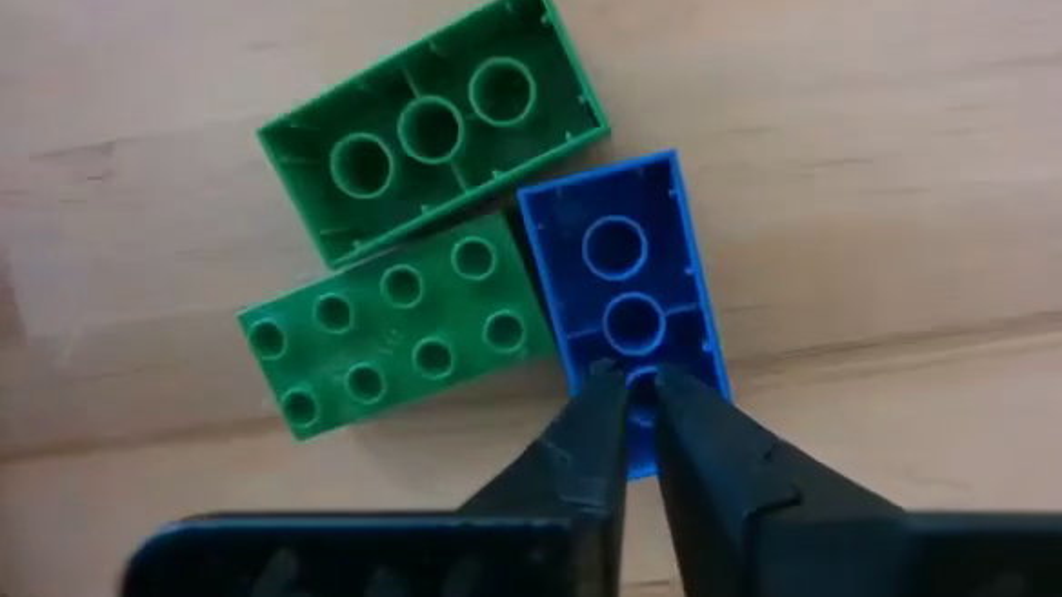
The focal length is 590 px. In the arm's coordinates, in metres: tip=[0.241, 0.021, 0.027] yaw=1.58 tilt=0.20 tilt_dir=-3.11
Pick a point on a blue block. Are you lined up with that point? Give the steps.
Blue block: at (641, 363)
Where the gripper would land: (631, 348)
Offset right in the picture ≈ 0.000 m
Offset up in the picture ≈ 0.004 m
Picture right, in the arm's axes = (cos(yaw), sin(yaw)) = (cos(1.58), sin(1.58)) = (-0.009, 1.000)
Picture up, in the arm's axes = (-sin(yaw), cos(yaw)) = (-1.000, -0.009)
Move = offset right × picture right + offset up × picture up = 0.000 × (-0.009, 1.000) + 0.004 × (-1.000, -0.009) = (-0.004, 0.000) m
New position = tip + move = (0.241, 0.021) + (-0.004, 0.000) = (0.237, 0.021) m
Distance to move = √((-0.004)² + 0.000²) = 0.004 m
Lined up (within 0.02 m)? 0.004 < 0.02, so yes
